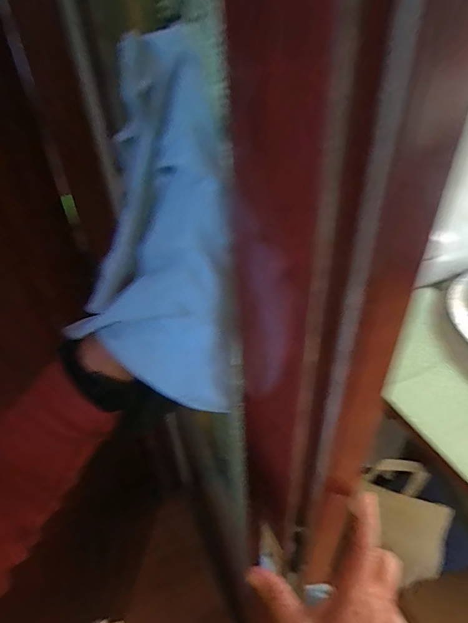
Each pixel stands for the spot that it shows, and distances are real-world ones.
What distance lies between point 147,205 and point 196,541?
1.279 m

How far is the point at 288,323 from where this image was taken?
9.56 inches

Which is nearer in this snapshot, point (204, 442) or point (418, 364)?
point (418, 364)

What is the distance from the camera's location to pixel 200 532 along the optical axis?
121.1cm

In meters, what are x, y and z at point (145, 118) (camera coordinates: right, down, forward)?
(-0.046, -0.101, 0.192)

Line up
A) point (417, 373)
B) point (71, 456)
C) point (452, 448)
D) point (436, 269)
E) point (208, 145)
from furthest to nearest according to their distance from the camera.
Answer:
1. point (436, 269)
2. point (417, 373)
3. point (452, 448)
4. point (71, 456)
5. point (208, 145)

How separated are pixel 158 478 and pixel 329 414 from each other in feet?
3.818

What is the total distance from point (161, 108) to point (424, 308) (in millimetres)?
1208

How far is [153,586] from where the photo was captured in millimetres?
1166

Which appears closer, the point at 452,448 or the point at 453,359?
the point at 452,448

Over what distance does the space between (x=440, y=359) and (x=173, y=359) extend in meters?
1.079

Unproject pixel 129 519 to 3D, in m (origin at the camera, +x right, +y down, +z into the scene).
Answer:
(-0.346, 0.688, 1.220)

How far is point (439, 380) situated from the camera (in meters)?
1.042

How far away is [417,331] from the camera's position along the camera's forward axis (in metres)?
1.152

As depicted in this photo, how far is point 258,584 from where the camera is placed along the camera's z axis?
0.969 ft

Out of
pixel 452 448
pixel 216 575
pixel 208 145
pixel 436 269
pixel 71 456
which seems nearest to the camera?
pixel 208 145

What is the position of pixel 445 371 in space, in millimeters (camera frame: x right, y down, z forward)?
(618, 176, 1075)

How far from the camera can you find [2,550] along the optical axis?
28.0 centimetres

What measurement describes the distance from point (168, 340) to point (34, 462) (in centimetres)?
16.5

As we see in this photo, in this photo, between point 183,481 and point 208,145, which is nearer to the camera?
point 208,145

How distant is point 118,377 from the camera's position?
28.9 cm

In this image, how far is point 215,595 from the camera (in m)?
1.150

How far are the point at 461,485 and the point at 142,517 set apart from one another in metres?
0.993
